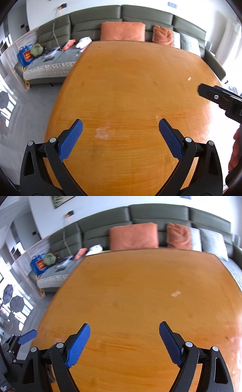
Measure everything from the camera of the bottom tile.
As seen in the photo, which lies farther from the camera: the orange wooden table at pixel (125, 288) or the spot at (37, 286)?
Probably the spot at (37, 286).
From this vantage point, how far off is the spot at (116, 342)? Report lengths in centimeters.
Approximately 20.1 centimeters.
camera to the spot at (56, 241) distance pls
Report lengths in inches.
It's about 55.8 inches away.
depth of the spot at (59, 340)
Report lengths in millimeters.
Its depth is about 223 millimeters.
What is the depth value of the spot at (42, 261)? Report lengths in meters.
Somewhere near 1.333 meters.
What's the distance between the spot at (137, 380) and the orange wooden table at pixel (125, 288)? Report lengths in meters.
0.244 meters
